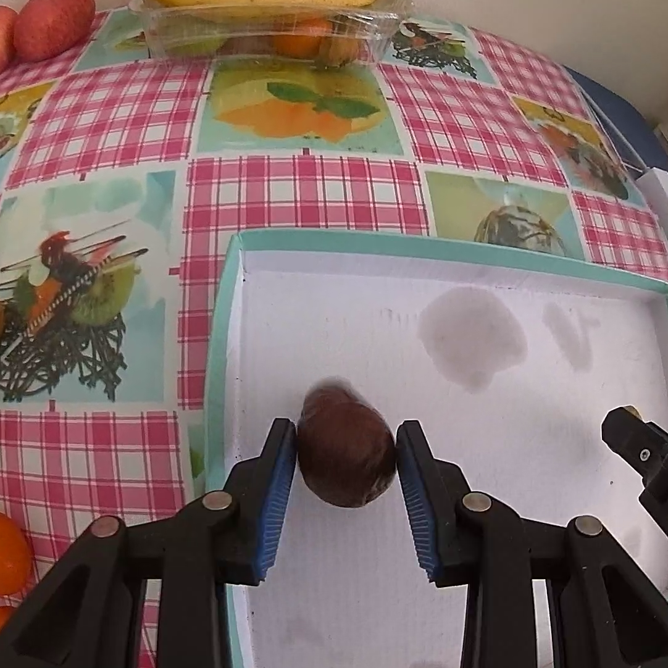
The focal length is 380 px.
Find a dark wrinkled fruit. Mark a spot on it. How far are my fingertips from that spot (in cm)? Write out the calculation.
Where the fingertips would meet: at (340, 428), depth ≈ 13.1 cm
Dark wrinkled fruit: at (347, 456), depth ≈ 10.2 cm
Forward = object depth − fingertip depth = 10.2 − 13.1 = -2.9 cm
Right of the fingertips ≈ 0.2 cm
Down from the fingertips ≈ 0.1 cm
Total distance = √(forward² + right² + down²) = √((-2.9)² + 0.2² + 0.1²) = 2.9 cm
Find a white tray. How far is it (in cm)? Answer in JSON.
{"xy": [347, 615], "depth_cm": 12.4}
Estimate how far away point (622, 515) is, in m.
0.160
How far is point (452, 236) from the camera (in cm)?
18.9
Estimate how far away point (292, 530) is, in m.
0.132
